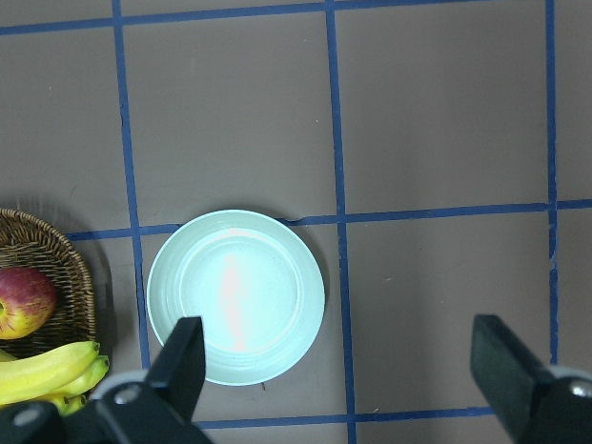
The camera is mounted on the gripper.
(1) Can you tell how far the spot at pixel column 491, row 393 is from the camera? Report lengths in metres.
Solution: Approx. 0.129 m.
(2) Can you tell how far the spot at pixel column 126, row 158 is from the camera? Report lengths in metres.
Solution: Approx. 0.513 m.
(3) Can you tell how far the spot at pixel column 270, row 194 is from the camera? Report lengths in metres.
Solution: Approx. 0.510 m.
